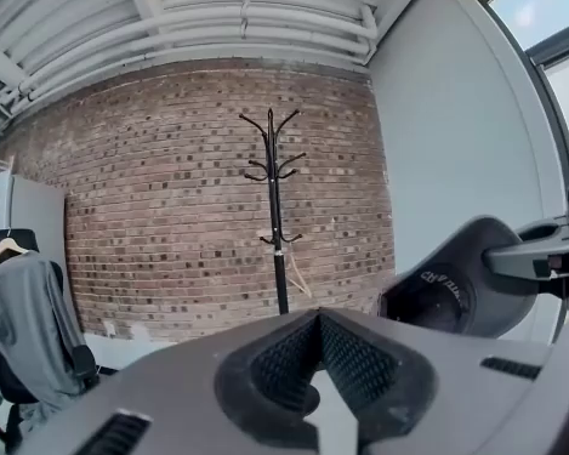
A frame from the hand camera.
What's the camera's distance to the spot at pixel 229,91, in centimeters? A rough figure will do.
approx. 132 cm
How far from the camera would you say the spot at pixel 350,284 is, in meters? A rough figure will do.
approx. 1.39 m
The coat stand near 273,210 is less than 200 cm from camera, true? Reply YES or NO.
YES
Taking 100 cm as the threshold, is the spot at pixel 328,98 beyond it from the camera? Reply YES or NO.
YES
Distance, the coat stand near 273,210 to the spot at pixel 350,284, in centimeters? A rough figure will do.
approx. 90 cm
